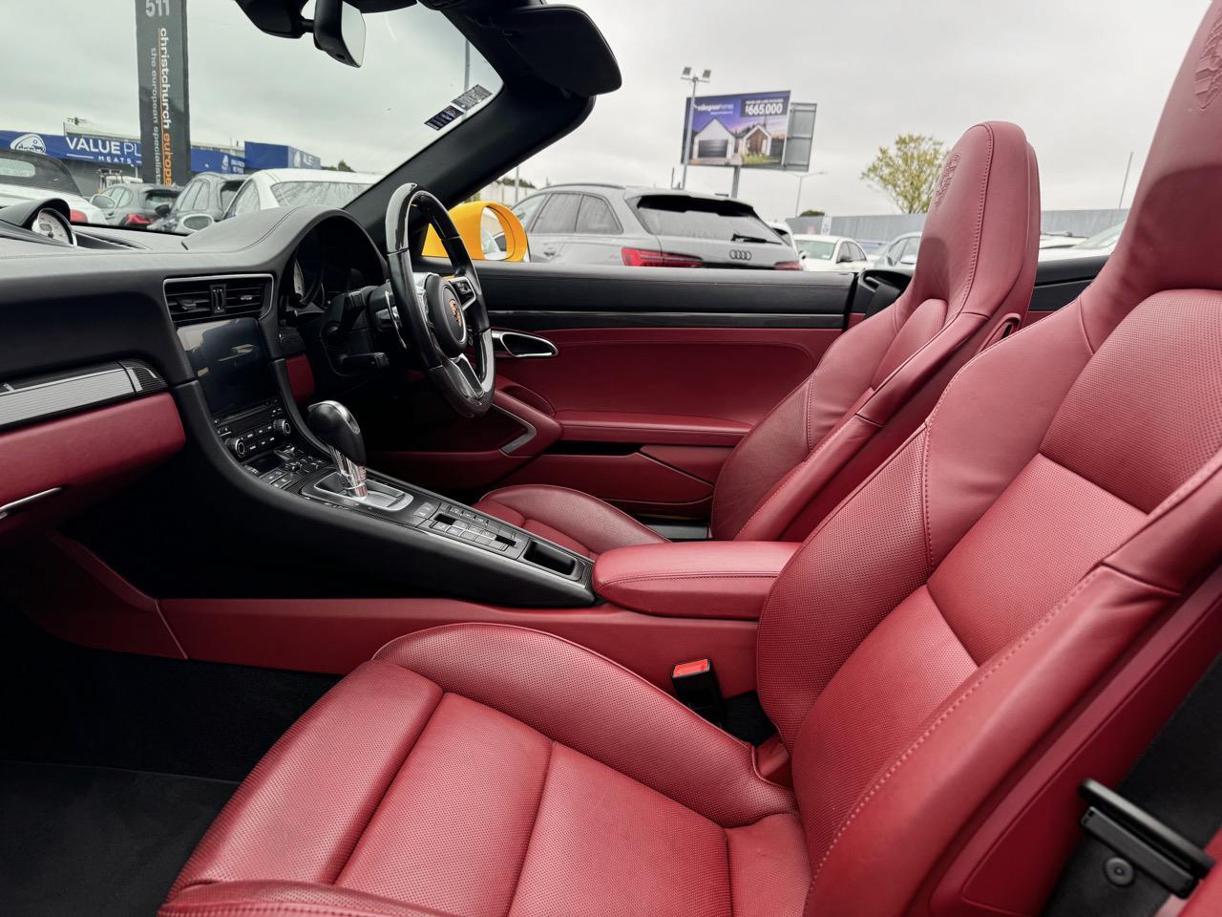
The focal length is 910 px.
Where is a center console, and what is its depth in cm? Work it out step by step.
Position in the image: (339, 458)
Edge pixels: (178, 329), (588, 589)
Size in pixels = sqrt((588 - 178)**2 + (589 - 329)**2) = 485 px
Actual size ~ 60.1 cm
Distance = focal length * actual size / size in pixels = 910 * 60.1 / 485 = 112.8 cm
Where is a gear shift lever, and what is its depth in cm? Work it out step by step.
Position in the image: (341, 443)
Edge pixels: (323, 401), (365, 498)
Size in pixels = sqrt((365 - 323)**2 + (498 - 401)**2) = 106 px
Actual size ~ 12.7 cm
Distance = focal length * actual size / size in pixels = 910 * 12.7 / 106 = 109.0 cm
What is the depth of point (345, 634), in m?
1.07
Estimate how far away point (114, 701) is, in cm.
114.3
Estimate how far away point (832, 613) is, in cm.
86.0
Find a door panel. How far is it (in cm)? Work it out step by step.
Position in the image: (632, 382)
Edge pixels: (375, 466), (848, 301)
Size in pixels = sqrt((848 - 375)**2 + (466 - 301)**2) = 501 px
Actual size ~ 100.4 cm
Distance = focal length * actual size / size in pixels = 910 * 100.4 / 501 = 182.4 cm
